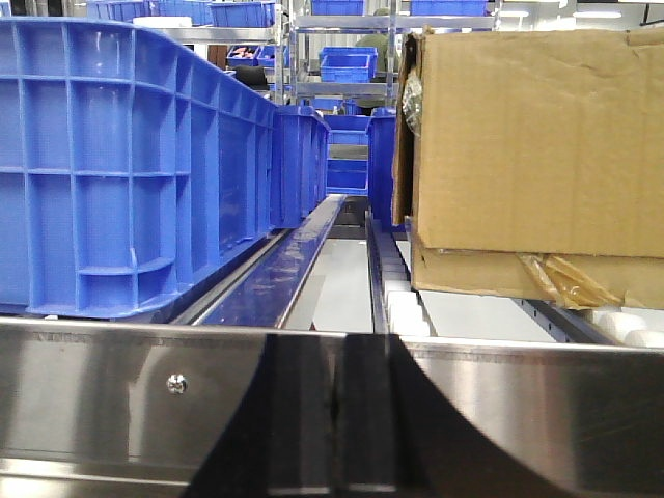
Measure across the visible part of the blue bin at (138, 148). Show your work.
True size ≈ 15.5 cm
Opposite edges: (138, 27), (138, 313)
Size in the image = 313 - 27 = 286 px
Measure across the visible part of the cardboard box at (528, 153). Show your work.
True size ≈ 18.8 cm
Opposite edges: (528, 32), (528, 297)
Size in the image = 297 - 32 = 265 px
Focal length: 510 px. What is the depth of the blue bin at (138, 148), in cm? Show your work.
Distance = focal length · true size / size in the image = 510 · 15.5 / 286 = 27.6 cm
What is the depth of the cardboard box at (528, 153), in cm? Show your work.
Distance = focal length · true size / size in the image = 510 · 18.8 / 265 = 36.2 cm
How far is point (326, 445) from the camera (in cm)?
8.0
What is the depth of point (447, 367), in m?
0.237
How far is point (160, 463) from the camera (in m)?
0.237
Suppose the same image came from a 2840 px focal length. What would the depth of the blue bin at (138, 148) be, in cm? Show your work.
Distance = focal length · true size / size in the image = 2840 · 15.5 / 286 = 153.9 cm
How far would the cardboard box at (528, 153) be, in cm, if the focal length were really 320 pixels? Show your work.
Distance = focal length · true size / size in the image = 320 · 18.8 / 265 = 22.7 cm
